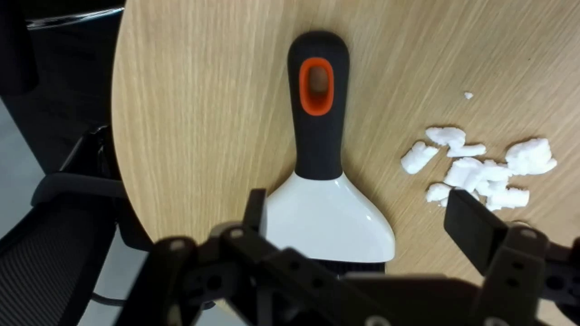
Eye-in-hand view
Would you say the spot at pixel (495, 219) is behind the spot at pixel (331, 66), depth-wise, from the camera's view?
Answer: No.
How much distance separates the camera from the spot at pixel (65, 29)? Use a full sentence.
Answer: The camera is separated from the spot at pixel (65, 29) by 1064 mm.
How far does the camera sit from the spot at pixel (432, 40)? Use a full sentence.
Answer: Along the camera's viewing axis, the spot at pixel (432, 40) is 199 mm out.
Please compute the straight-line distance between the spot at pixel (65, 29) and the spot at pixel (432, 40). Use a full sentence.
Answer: The estimated distance from the spot at pixel (432, 40) to the spot at pixel (65, 29) is 1236 mm.
